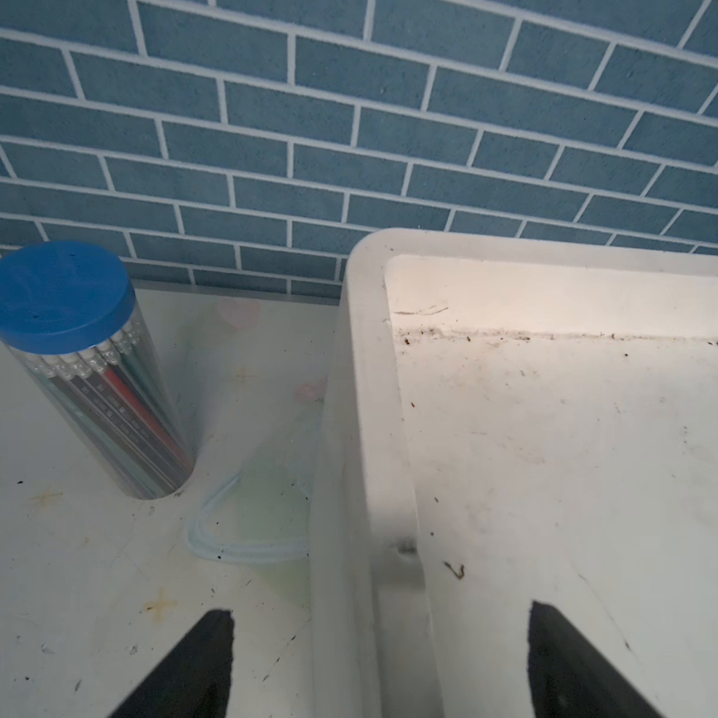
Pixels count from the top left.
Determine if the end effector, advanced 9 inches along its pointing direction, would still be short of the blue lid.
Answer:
No.
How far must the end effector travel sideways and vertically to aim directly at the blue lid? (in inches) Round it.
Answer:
Left: 7 inches and up: 1 inch.
